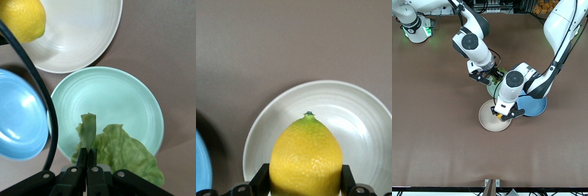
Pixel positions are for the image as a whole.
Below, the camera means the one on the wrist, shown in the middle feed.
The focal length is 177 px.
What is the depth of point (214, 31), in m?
0.208
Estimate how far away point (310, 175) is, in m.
0.119
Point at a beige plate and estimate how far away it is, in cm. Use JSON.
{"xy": [369, 137], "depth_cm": 23.5}
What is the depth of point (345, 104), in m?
0.225
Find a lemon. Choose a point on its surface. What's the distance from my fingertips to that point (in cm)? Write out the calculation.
Where the fingertips would meet: at (306, 177), depth ≈ 16.4 cm
Lemon: at (306, 164), depth ≈ 12.0 cm
Ahead = object depth − fingertip depth = 12.0 − 16.4 = -4.4 cm
Right of the fingertips ≈ 0.3 cm
Down from the fingertips ≈ -2.6 cm
Straight-line distance = √(ahead² + right² + down²) = √((-4.4)² + 0.3² + (-2.6)²) = 5.1 cm
